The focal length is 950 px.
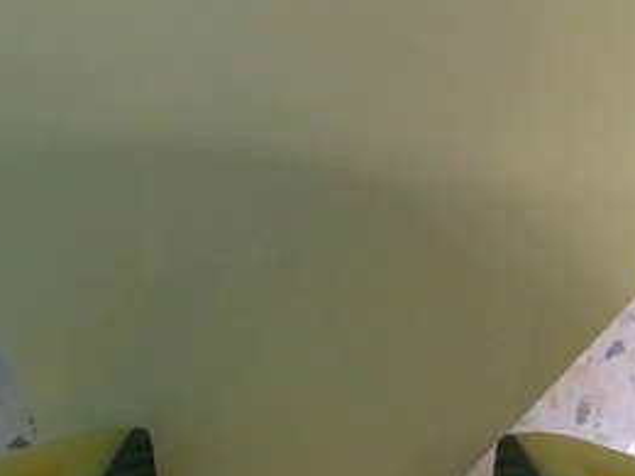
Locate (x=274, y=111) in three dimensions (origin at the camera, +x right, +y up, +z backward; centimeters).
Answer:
(-0.5, 1.4, -10.6)

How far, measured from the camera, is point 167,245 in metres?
0.107

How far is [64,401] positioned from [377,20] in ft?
0.181

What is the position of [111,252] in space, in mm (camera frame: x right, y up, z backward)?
(-23, -1, -107)

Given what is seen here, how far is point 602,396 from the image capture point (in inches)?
4.59

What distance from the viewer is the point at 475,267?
0.110 metres

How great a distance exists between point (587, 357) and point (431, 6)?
4.6cm

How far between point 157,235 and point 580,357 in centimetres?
5.1

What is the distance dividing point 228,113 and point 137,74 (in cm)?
1.1

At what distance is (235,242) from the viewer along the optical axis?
0.353ft

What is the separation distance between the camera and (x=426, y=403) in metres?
0.112

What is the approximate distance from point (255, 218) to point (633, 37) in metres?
0.048

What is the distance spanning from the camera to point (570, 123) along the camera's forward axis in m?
0.108

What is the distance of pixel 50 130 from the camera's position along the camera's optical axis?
0.341ft

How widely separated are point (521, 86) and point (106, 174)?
0.048 meters

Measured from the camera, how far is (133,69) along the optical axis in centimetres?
10.4

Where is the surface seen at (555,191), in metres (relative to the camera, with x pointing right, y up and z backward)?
(0.027, 0.005, -0.110)

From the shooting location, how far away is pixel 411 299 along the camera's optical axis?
0.110m
